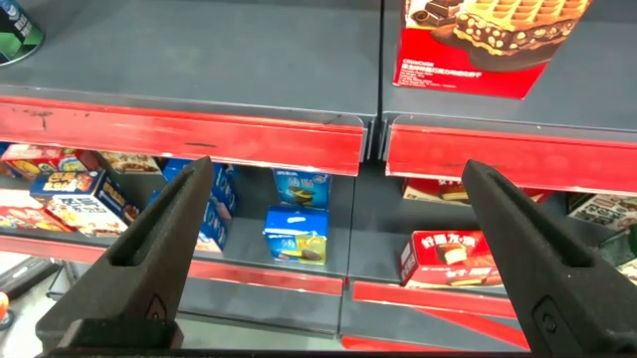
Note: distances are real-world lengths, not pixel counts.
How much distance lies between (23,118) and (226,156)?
0.173 meters

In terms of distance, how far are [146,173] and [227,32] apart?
49.2cm

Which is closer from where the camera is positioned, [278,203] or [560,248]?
[560,248]

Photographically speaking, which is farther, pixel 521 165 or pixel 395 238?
pixel 395 238

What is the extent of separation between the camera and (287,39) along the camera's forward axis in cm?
28.3

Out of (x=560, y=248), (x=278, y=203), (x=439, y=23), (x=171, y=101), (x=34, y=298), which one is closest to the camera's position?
(x=560, y=248)

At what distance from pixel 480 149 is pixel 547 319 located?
167 millimetres

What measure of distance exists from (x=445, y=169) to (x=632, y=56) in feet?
0.584

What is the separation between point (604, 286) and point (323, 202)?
532 millimetres

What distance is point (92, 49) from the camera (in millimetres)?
286

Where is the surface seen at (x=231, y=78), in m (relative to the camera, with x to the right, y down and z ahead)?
(-0.069, -0.081, 0.260)

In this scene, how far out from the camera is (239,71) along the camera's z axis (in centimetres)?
26.4

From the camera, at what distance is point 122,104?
0.255m

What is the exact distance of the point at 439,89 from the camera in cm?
23.6

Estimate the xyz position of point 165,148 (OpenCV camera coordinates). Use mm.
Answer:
(-122, -25, 262)

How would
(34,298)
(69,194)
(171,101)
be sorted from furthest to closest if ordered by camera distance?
1. (34,298)
2. (69,194)
3. (171,101)

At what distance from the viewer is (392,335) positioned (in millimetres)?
760

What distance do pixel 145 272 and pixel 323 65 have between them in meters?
0.224

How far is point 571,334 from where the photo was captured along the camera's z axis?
0.233ft

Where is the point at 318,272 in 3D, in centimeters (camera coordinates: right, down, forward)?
(0.4, 16.6, 57.4)

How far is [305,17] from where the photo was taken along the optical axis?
298 mm

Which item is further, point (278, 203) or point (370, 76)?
point (278, 203)

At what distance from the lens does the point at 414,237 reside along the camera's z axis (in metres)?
0.492
